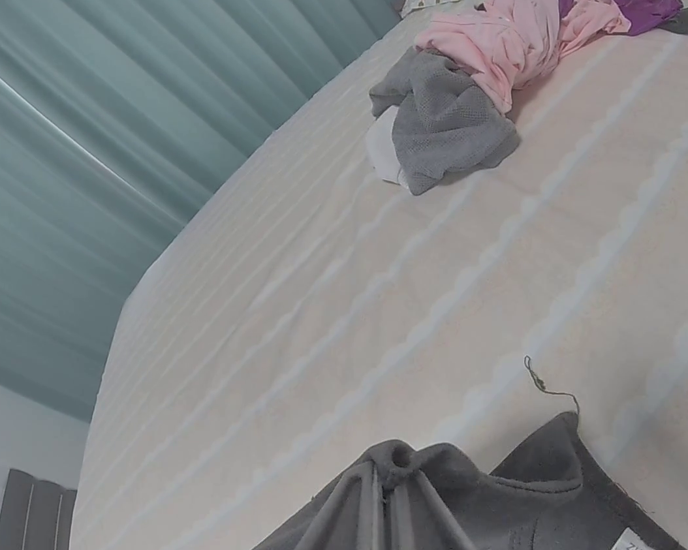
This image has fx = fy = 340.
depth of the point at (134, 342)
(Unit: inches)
Maybe 33.0 inches.
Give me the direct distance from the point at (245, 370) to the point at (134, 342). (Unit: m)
roughly 0.639 meters
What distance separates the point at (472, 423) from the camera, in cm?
I'd estimate 19.2 centimeters.
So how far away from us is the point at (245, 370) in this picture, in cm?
About 39.3 centimeters.
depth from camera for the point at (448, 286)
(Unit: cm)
Close to 26.6 centimeters.
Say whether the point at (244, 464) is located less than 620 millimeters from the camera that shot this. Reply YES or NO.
YES
